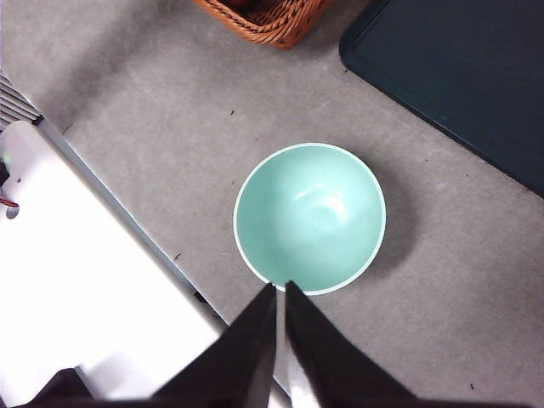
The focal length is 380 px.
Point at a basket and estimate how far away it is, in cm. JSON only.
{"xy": [280, 23], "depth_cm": 33.4}
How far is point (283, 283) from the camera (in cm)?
29.2
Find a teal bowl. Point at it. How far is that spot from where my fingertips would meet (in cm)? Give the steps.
Where the fingertips would meet: pixel (281, 294), depth ≈ 12.3 cm
Teal bowl: pixel (308, 220), depth ≈ 34.4 cm
Ahead = object depth − fingertip depth = 34.4 − 12.3 = 22.1 cm
Right of the fingertips ≈ 2.6 cm
Down from the fingertips ≈ -1.4 cm
Straight-line distance = √(ahead² + right² + down²) = √(22.1² + 2.6² + (-1.4)²) = 22.3 cm
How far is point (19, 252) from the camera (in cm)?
43.0
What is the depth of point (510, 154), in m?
0.31
